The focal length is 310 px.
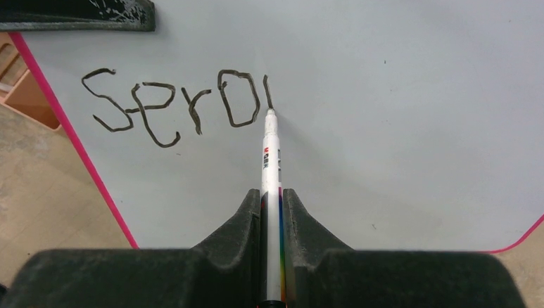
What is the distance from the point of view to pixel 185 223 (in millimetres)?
275

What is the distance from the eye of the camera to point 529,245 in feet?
1.240

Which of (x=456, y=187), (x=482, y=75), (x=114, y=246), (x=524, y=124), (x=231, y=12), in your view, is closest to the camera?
(x=231, y=12)

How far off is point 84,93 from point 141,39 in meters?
0.054

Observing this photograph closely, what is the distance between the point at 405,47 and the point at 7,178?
450mm

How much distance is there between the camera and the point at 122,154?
221 millimetres

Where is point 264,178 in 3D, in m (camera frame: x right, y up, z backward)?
(-0.004, -0.013, -0.155)

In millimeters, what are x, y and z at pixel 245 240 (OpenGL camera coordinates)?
(-7, -24, -84)

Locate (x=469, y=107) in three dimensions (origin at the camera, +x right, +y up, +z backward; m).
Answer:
(0.140, 0.032, -0.213)

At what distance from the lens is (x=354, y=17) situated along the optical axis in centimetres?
16.9

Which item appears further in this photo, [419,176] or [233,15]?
[419,176]

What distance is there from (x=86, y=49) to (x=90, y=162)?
89 mm

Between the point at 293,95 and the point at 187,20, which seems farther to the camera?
the point at 293,95

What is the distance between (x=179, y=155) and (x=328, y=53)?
125 millimetres

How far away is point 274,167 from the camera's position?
0.160 metres

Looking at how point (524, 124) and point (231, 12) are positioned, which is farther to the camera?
point (524, 124)

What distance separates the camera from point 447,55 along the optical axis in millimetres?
187

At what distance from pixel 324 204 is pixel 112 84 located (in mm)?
187

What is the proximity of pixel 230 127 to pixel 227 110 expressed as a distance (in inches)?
0.56

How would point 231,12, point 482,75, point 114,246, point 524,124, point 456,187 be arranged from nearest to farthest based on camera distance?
1. point 231,12
2. point 482,75
3. point 524,124
4. point 456,187
5. point 114,246

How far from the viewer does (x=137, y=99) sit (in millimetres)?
194

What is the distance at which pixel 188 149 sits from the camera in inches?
8.75

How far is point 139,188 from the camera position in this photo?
0.803ft
